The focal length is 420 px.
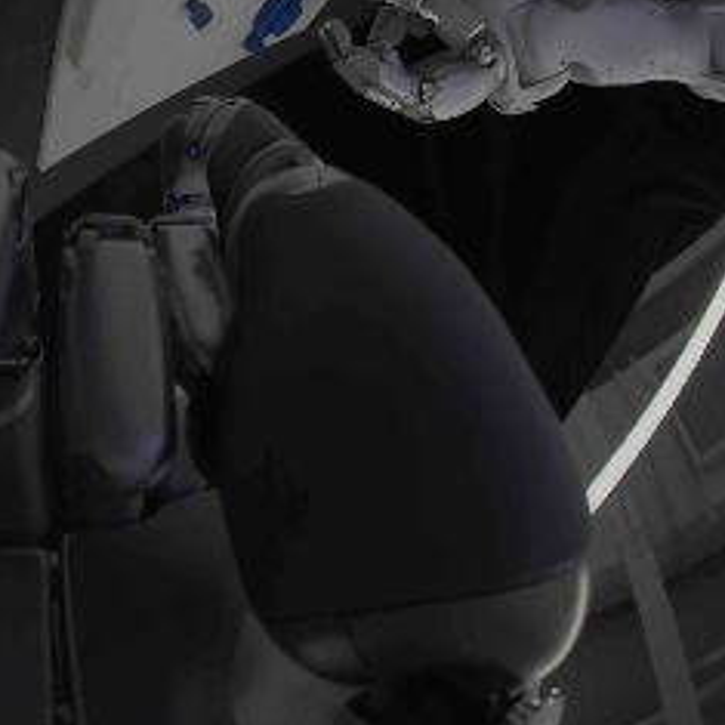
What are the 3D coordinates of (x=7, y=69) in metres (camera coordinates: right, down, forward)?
(-0.158, -0.099, 0.119)

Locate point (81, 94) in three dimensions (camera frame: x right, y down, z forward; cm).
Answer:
(-16.0, -11.9, 17.8)

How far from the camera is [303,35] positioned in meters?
0.49

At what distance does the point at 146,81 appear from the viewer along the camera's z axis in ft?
0.76

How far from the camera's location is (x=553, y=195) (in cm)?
99.3

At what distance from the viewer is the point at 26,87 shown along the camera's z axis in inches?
5.50

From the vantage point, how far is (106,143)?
0.27m

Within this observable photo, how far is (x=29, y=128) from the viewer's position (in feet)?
0.54

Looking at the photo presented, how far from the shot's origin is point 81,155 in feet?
0.83

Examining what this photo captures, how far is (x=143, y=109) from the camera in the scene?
0.27 metres

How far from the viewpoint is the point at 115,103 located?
224 millimetres

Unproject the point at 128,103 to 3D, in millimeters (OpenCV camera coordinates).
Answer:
(-167, -146, 239)
